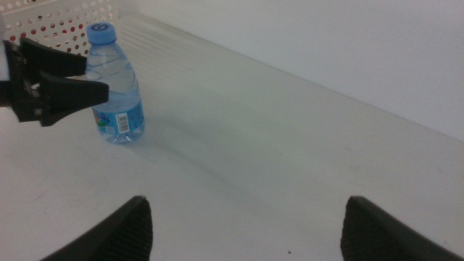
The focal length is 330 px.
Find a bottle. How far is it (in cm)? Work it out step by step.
Pixel: (118, 114)
Opposite edges: (100, 23), (124, 142)
Size in pixels = sqrt((124 - 100)^2 + (142 - 23)^2) = 121 px
Real size ≈ 16.5 cm
Distance = focal length * real size / size in pixels = 330 * 16.5 / 121 = 45.0 cm
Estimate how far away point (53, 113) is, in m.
0.336
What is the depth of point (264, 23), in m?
0.629
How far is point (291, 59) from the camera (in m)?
0.633
